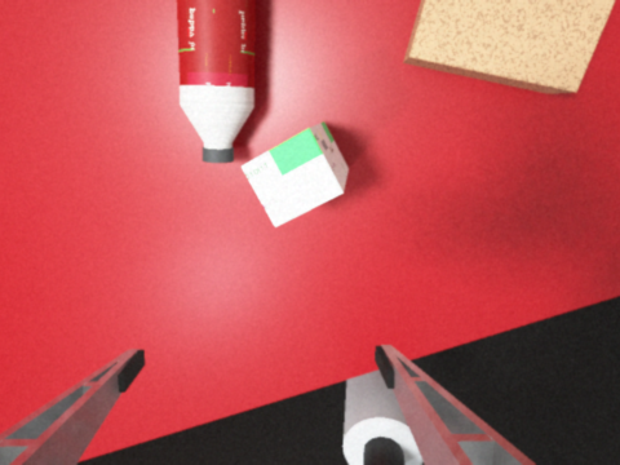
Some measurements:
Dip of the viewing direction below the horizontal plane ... 72°
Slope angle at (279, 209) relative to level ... 0°
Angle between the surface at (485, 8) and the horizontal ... 0°
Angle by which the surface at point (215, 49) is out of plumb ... 74°
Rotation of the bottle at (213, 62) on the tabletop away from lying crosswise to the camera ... 87°
